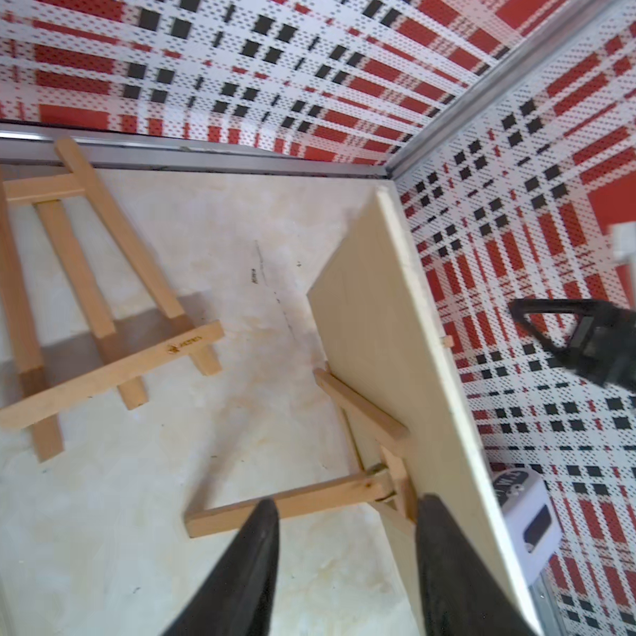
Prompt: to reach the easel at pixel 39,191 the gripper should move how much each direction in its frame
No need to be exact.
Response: 298 millimeters to the left, 32 millimeters up and 298 millimeters forward from the fingertips.

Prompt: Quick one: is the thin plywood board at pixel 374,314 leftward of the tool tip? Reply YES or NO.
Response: NO

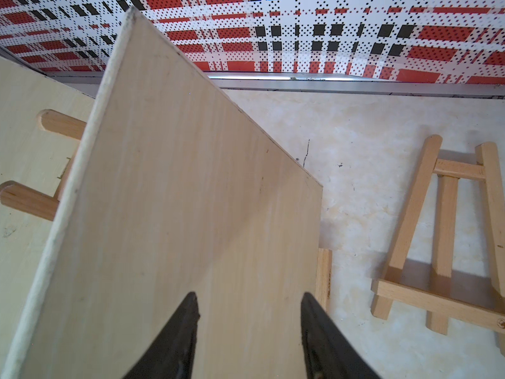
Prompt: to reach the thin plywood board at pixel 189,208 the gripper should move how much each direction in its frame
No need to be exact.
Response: 35 millimeters to the left, 19 millimeters up and 47 millimeters forward from the fingertips.

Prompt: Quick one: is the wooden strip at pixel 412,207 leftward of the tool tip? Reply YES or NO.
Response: NO

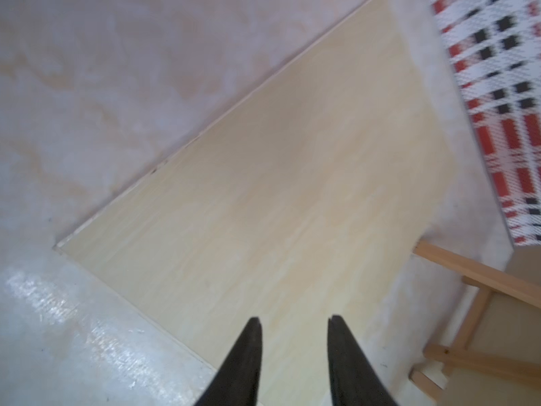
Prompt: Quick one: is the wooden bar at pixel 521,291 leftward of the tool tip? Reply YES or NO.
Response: NO

